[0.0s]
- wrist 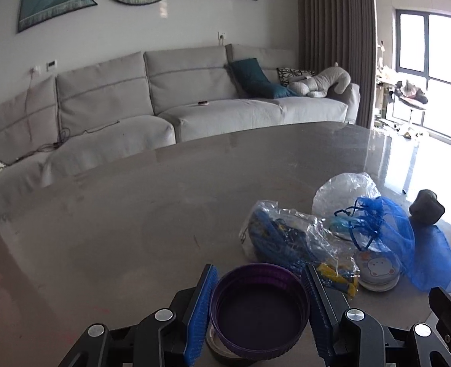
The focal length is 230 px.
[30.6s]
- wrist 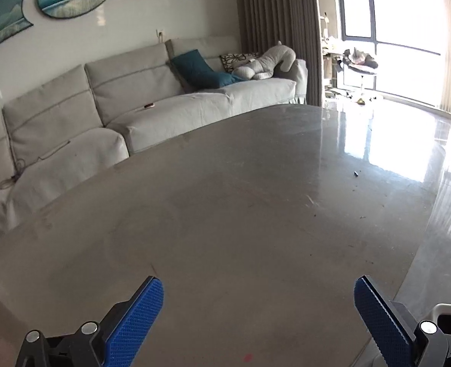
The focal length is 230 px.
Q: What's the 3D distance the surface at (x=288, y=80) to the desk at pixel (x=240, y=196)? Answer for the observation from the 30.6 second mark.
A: 70.1 inches
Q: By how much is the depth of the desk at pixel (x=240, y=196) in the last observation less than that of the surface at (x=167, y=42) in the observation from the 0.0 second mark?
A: 57.4 inches
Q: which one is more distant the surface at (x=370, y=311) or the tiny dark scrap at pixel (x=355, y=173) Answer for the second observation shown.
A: the tiny dark scrap at pixel (x=355, y=173)
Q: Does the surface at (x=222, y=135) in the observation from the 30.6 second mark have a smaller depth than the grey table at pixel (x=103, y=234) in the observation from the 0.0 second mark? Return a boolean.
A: false
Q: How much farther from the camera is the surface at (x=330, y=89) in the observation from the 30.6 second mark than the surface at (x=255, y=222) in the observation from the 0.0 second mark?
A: 115.8 inches
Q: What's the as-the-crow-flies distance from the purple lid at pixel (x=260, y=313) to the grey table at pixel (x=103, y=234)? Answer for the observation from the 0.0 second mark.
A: 11.2 inches
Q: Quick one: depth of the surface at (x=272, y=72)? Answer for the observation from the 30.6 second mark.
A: 74.4 inches
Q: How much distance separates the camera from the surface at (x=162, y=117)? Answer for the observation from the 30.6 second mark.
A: 49.3 inches
